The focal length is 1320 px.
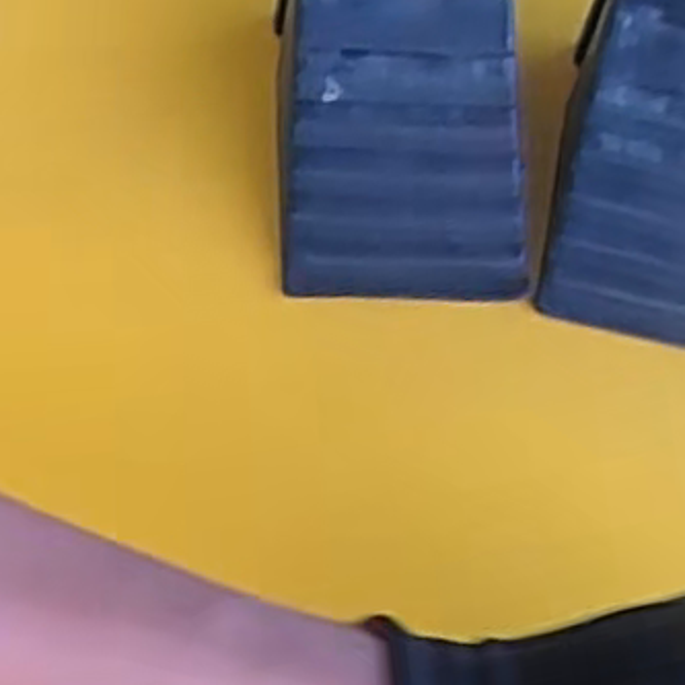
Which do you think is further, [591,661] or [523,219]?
[523,219]

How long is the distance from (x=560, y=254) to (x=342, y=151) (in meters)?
0.10

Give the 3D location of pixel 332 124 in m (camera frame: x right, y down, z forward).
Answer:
(-0.004, -0.089, 0.535)

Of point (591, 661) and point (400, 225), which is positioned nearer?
point (591, 661)

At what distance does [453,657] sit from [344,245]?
0.21m

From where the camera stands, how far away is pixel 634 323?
1.730 ft

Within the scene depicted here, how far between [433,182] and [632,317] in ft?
0.32

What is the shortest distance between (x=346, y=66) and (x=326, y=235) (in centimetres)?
7.2

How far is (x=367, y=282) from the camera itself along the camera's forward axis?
522 millimetres

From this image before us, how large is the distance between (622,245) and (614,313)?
1.14 inches

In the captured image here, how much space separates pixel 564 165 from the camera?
21.68 inches

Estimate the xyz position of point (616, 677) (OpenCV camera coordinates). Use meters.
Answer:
(0.069, 0.084, 0.342)

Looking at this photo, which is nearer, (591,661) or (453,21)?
(591,661)

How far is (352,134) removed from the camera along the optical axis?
0.54 metres

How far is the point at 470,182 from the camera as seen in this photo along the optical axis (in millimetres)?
537

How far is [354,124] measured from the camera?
53.7cm

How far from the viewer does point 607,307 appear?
20.77 inches

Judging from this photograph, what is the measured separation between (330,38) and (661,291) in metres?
0.17

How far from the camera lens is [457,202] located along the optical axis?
53.5cm

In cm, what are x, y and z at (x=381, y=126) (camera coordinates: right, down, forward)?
(1.6, -8.9, 53.8)

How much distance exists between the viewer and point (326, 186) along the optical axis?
0.53m
